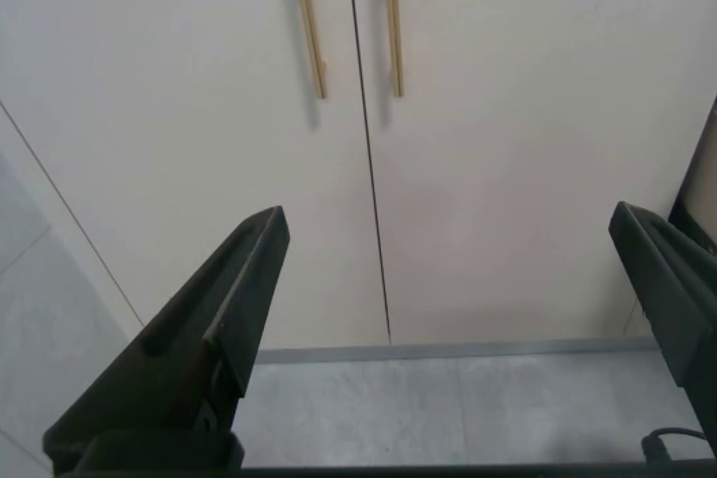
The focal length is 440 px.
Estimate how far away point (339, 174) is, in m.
0.534
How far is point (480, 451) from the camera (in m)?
0.713
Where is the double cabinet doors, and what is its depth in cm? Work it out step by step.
Location: (380, 165)
Opposite edges: (44, 168), (686, 168)
Size in pixels = 686 - 44 = 642 px
Actual size ≈ 78.1 cm
Distance from the camera = focal length * actual size / size in pixels = 440 * 78.1 / 642 = 53.5 cm
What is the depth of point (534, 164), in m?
0.541
